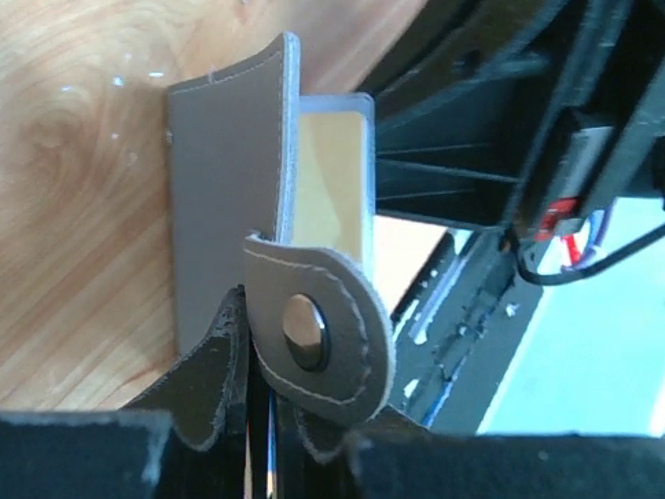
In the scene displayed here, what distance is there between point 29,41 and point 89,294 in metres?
0.073

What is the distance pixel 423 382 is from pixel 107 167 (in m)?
0.218

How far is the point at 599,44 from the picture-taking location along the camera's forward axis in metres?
0.151

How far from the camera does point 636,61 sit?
15.4 centimetres

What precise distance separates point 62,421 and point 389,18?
0.885 ft

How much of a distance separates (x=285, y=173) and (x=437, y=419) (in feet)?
0.832

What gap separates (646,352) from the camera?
70.8cm

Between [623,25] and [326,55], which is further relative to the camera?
[326,55]

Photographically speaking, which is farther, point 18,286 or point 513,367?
point 513,367

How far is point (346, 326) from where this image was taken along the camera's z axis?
0.247ft

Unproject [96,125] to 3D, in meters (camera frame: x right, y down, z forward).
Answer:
(-0.069, -0.036, 0.167)

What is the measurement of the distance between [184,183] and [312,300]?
0.353 feet

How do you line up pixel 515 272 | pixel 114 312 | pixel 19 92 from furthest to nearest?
pixel 515 272
pixel 114 312
pixel 19 92

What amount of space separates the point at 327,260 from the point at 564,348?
0.460m

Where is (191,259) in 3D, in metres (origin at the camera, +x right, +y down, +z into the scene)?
(-0.043, 0.003, 0.180)

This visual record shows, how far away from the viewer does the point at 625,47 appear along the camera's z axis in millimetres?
156

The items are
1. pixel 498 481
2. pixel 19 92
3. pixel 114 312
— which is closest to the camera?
pixel 498 481

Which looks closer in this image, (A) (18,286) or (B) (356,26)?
(A) (18,286)

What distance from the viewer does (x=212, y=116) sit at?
153mm

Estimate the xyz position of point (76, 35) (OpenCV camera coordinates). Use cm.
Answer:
(-7.2, -6.1, 15.9)

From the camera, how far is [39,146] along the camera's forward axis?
6.07 inches

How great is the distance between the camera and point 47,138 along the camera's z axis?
15.6 cm

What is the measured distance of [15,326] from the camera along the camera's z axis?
0.155m
